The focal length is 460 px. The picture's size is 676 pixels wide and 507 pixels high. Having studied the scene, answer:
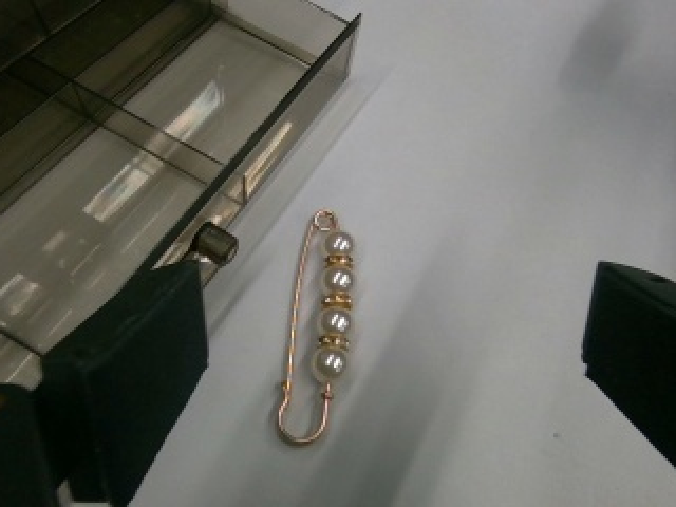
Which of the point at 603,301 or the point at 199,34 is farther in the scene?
the point at 199,34

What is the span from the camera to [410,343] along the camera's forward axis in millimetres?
147

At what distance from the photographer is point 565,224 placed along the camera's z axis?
175 millimetres

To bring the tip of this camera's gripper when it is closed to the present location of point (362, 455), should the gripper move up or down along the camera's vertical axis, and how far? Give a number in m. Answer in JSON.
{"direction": "down", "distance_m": 0.050}

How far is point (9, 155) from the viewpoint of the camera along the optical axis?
14.6 centimetres

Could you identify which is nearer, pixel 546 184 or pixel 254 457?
pixel 254 457

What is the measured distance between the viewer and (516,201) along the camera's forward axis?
17.7 cm

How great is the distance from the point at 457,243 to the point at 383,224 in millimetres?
28

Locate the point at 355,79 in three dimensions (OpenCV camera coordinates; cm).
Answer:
(0.8, -7.5, 19.6)

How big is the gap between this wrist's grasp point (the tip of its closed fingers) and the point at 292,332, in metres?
0.044

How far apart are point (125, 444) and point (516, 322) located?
0.419 ft

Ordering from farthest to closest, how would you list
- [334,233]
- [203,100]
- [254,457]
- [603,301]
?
[203,100] → [334,233] → [254,457] → [603,301]

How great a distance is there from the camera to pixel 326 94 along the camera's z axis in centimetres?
18.0

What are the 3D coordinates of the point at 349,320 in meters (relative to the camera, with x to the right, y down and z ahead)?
(0.004, 0.020, 0.141)

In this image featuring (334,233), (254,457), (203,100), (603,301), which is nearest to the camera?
(603,301)

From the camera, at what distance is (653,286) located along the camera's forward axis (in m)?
0.079

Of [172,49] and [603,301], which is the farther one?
[172,49]

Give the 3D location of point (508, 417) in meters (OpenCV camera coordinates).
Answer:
(0.053, 0.051, 0.140)

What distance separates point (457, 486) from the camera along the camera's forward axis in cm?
13.0

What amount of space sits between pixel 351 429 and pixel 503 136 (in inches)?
5.27

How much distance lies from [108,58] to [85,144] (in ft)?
0.102

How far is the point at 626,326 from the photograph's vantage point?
81 millimetres

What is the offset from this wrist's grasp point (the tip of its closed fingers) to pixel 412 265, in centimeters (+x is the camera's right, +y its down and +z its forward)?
(1.2, -0.3, 4.6)

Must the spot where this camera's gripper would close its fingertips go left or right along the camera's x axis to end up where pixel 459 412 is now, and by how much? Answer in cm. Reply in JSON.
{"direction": "right", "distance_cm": 2.3}

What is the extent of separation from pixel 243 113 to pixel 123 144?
4.5cm

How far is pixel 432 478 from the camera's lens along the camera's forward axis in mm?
130

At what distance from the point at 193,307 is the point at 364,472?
0.076 m
